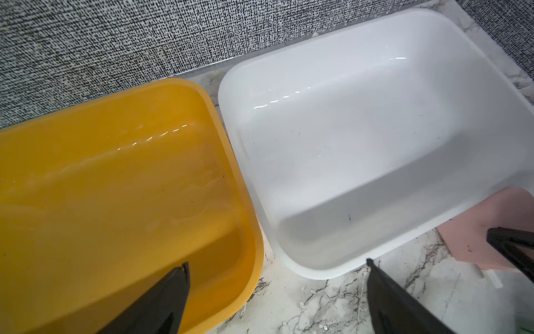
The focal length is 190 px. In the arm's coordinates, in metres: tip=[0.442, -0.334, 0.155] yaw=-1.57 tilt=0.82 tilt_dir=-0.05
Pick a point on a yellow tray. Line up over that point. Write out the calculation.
Yellow tray: pixel (125, 198)
Spot straight below the gripper: (266, 256)
Gap right in the picture ≈ -0.182 m
Gap up in the picture ≈ 0.065 m
Picture right, in the arm's axes = (cos(yaw), sin(yaw)) = (cos(-1.57), sin(-1.57)) = (0.001, -1.000)
Picture up, in the arm's axes = (-sin(yaw), cos(yaw)) = (1.000, 0.001)
Move = gap right * picture right + gap up * picture up = -0.182 * (0.001, -1.000) + 0.065 * (1.000, 0.001) = (0.065, 0.182) m
Goal = tip + move = (0.442, -0.334) + (0.065, 0.182) = (0.507, -0.152) m
Length of the move = sqrt(0.065^2 + 0.182^2) = 0.193 m
Lined up before the move (within 0.02 m)? 0.193 >= 0.02, so no
